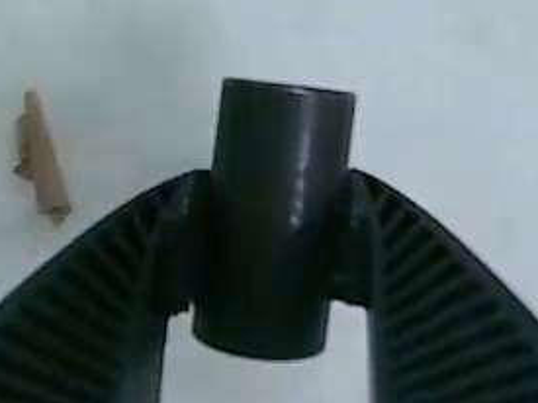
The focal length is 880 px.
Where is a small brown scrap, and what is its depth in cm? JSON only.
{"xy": [42, 161], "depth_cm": 14.6}
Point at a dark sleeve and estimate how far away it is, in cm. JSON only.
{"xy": [282, 165], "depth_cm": 11.5}
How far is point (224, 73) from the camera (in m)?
0.148
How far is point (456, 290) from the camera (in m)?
0.101
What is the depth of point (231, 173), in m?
0.117
